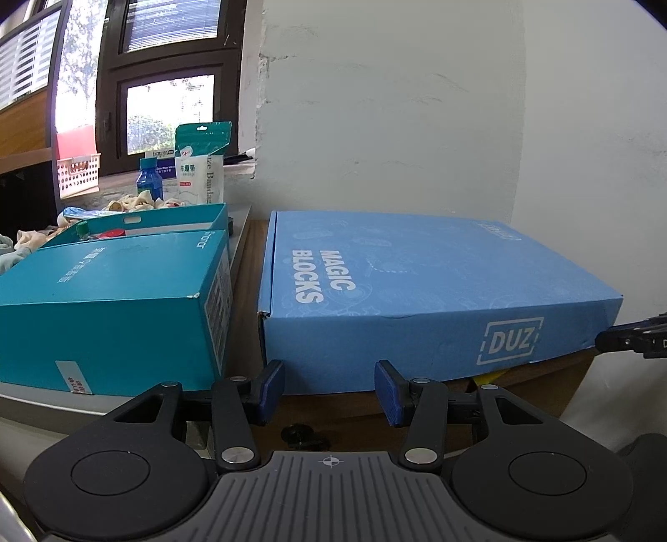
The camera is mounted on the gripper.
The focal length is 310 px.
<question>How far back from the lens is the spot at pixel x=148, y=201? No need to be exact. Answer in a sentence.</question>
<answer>Relative to the camera, the spot at pixel x=148, y=201 sits at a depth of 0.37 metres.</answer>
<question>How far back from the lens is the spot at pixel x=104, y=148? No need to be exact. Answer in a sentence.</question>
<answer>Relative to the camera, the spot at pixel x=104, y=148 sits at a depth of 1.13 metres.</answer>
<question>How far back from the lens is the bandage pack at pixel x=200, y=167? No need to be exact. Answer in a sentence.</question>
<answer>Relative to the camera, the bandage pack at pixel x=200, y=167 sits at a depth of 0.41 metres.</answer>
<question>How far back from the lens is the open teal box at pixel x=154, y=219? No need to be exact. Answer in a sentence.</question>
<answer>Relative to the camera, the open teal box at pixel x=154, y=219 sits at a depth of 0.25 metres.</answer>
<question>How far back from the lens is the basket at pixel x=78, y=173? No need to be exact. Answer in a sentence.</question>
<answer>Relative to the camera, the basket at pixel x=78, y=173 sits at a depth of 0.50 metres.</answer>
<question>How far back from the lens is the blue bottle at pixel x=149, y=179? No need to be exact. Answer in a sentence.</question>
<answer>Relative to the camera, the blue bottle at pixel x=149, y=179 sits at a depth of 0.40 metres.</answer>
